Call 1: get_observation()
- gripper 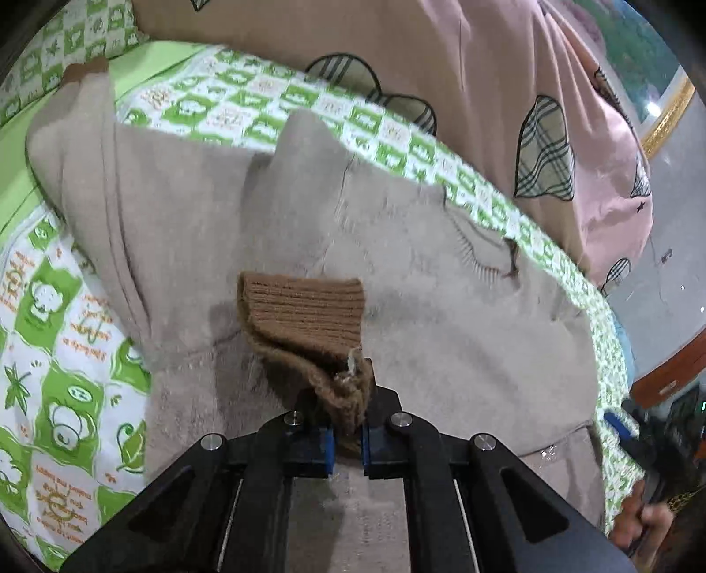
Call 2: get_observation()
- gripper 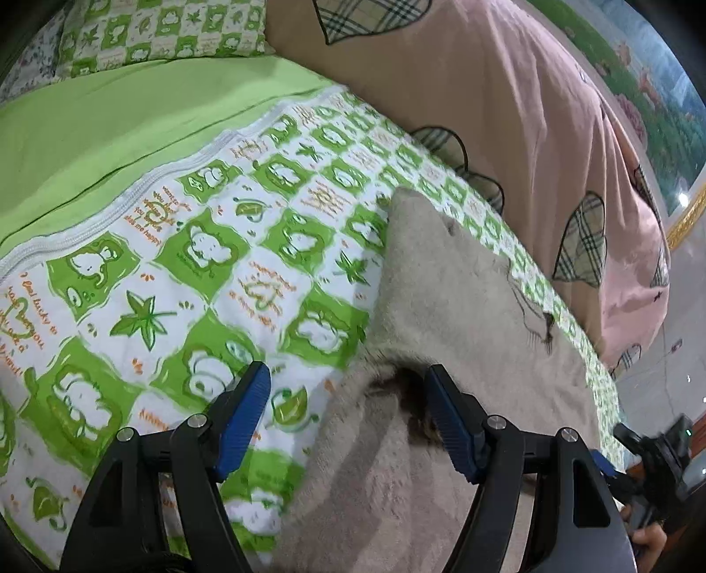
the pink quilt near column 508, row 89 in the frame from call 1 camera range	265 mm
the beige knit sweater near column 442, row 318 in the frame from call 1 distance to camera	207 mm
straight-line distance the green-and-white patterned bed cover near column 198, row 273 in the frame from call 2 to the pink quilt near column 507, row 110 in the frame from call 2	449 mm
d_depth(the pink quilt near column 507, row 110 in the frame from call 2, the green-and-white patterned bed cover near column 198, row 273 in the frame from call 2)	161 mm
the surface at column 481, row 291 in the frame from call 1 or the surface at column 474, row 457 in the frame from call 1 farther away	the surface at column 481, row 291 in the frame from call 1
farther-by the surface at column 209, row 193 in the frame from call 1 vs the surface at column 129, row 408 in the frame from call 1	65 mm
